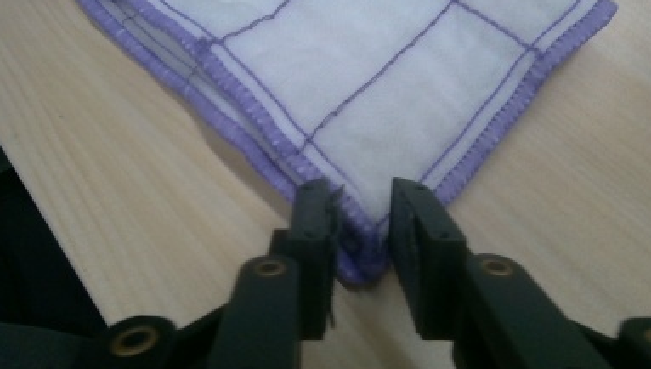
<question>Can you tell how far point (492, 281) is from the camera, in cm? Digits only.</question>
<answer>6.3</answer>
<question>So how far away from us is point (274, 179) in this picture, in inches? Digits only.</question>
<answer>4.8</answer>
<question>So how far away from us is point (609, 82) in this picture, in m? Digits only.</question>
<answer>0.136</answer>
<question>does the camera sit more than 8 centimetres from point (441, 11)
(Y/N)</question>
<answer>Y</answer>
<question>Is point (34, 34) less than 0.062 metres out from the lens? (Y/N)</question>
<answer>N</answer>
